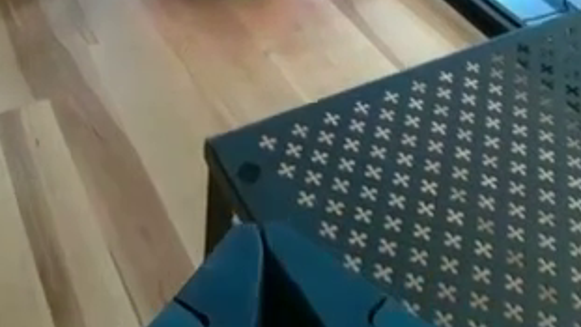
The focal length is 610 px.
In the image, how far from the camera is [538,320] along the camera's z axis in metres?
0.220

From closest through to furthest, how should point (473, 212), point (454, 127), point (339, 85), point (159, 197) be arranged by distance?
point (473, 212) < point (454, 127) < point (159, 197) < point (339, 85)

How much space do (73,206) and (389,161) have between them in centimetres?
22.9

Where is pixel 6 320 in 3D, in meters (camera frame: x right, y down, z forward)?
(-0.165, 0.091, 0.335)

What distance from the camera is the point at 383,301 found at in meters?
0.077

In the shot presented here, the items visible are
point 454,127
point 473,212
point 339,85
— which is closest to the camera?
point 473,212

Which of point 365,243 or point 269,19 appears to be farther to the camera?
point 269,19

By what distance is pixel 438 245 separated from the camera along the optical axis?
0.235 m

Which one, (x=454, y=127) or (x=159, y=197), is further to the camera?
(x=159, y=197)

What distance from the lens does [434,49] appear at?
52.8 centimetres

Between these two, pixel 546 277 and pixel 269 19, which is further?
pixel 269 19

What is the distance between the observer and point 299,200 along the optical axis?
0.242 m

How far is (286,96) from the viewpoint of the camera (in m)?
0.476

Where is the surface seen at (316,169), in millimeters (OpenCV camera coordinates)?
(10, 2, 252)

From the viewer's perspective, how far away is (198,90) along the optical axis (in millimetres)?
473

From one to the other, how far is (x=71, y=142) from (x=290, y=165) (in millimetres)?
237

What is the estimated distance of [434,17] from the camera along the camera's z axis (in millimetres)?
558

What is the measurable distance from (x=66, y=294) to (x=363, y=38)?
325 millimetres

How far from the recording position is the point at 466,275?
0.228 m

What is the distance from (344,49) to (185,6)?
0.149 meters

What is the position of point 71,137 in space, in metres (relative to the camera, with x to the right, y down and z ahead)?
(-0.161, -0.019, 0.429)

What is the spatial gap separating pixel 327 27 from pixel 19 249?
0.319 meters

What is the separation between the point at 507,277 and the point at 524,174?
0.051 meters
